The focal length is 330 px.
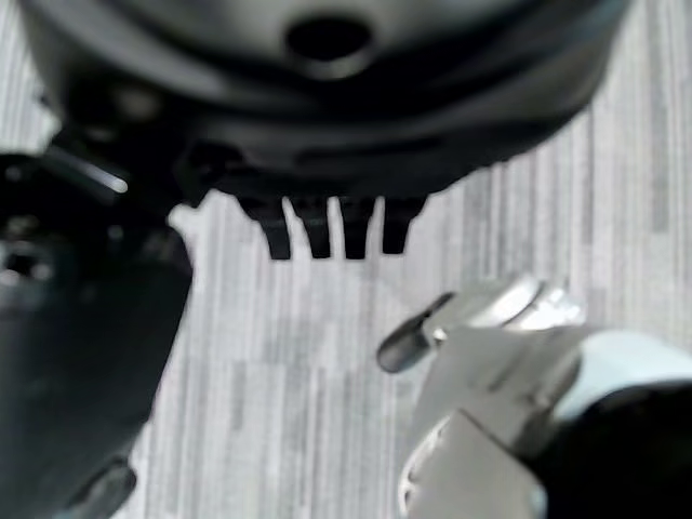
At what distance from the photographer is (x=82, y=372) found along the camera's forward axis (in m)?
0.063

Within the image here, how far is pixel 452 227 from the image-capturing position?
0.567 m

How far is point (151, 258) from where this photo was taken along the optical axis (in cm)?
6.9

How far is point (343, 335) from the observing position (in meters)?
0.575

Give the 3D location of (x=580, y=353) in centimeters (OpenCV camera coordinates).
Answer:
(4.6, 1.6, 6.4)

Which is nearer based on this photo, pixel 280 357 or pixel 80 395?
pixel 80 395

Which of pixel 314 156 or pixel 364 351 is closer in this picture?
pixel 314 156

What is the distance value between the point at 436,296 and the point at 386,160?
1.729ft

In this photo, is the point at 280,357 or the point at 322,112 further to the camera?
the point at 280,357

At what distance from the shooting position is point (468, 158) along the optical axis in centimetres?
6.5

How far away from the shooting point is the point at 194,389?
1.961 feet

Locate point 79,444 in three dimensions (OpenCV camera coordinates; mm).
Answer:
(-56, 37, 68)

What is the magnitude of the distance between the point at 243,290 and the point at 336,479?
37.5 centimetres

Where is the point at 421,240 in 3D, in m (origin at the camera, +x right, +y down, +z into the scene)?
(0.133, -0.053, 0.570)

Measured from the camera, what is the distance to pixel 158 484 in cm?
59.9

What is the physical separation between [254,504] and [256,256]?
17.66 inches

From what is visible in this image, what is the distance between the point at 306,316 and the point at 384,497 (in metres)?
0.345

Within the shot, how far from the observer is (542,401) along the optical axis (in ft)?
0.203

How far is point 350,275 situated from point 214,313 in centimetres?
25.7

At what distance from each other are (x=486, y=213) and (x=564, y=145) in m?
0.178

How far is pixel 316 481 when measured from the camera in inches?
22.95
